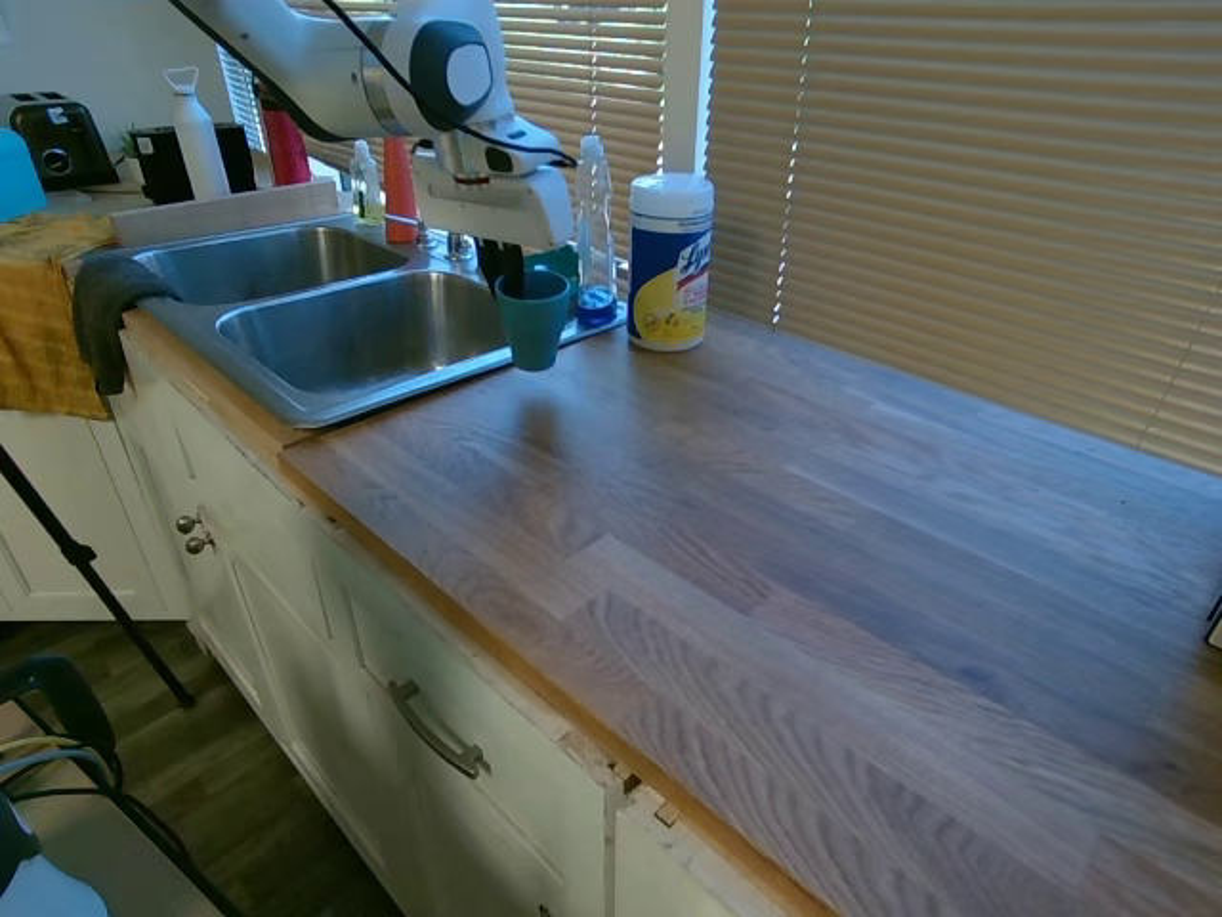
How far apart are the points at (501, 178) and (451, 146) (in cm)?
5.6
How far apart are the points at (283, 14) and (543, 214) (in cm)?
26.6
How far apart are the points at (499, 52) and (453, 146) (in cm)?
9.4
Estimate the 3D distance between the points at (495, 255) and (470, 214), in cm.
4.9
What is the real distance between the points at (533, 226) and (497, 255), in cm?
8.1
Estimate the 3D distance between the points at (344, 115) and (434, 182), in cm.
16.9
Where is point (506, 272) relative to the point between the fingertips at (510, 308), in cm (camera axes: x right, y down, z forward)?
0.2, -3.1, -4.6
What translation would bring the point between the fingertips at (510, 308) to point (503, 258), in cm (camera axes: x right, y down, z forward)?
-0.1, -4.4, -5.4
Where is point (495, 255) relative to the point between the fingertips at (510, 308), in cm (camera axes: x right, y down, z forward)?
-1.0, -4.9, -5.1
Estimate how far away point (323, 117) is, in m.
0.66
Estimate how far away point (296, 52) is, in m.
0.63
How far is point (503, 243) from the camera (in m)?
0.81
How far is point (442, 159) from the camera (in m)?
0.75
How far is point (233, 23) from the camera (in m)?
0.56
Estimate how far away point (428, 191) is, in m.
0.83
